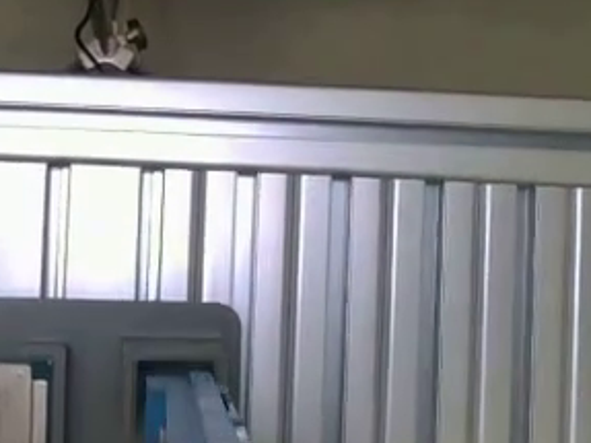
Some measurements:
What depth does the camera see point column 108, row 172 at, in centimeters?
Its depth is about 33.2cm.
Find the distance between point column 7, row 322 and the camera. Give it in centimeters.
It's 31.0cm away.
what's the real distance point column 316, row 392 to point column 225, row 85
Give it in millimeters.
133mm or so.
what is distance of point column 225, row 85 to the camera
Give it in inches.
The camera is 13.2in from point column 225, row 85.
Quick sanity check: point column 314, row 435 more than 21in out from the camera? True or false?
False
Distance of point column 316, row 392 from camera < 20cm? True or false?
False
